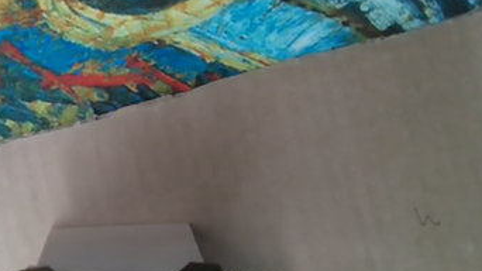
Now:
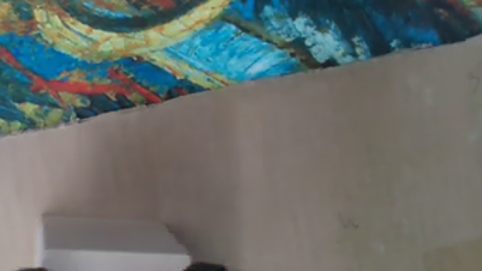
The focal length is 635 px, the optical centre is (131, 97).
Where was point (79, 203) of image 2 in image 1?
[102, 210]
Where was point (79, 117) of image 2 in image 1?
[97, 113]
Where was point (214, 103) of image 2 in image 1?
[252, 87]
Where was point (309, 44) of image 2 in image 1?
[365, 9]
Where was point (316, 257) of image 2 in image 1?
[387, 261]
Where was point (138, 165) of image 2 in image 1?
[166, 164]
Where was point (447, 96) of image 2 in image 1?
out of view
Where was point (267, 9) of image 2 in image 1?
out of view
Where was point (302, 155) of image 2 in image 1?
[362, 142]
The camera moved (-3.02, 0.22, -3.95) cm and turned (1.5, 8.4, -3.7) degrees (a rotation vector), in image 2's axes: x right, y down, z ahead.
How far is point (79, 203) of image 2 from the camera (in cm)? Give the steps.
Same point in image 1: (102, 210)
Lens distortion: small
Without the rotation = (102, 210) rotated by (-1.5, -8.4, 3.7) degrees = (-1, 224)
Disparity in x = -1 − 79 = -80 px
Pixels from centre = -1 − 131 = -132 px
Depth = (focal length × move right − pixels from centre × move ahead) ÷ disparity = (635 × (-3.02) − (-132) × (-3.95)) ÷ (-80) = (-1917.7 − 521.4) ÷ (-80) = -2439.1 ÷ (-80) = 30.5 cm
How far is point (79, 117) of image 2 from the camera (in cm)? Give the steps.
Same point in image 1: (97, 113)
Lens distortion: small
Without the rotation = (97, 113) rotated by (-1.5, -8.4, 3.7) degrees = (1, 125)
Disparity in x = 1 − 79 = -78 px
Pixels from centre = 1 − 131 = -130 px
Depth = (focal length × move right − pixels from centre × move ahead) ÷ disparity = (635 × (-3.02) − (-130) × (-3.95)) ÷ (-78) = (-1917.7 − 513.5) ÷ (-78) = -2431.2 ÷ (-78) = 31.2 cm
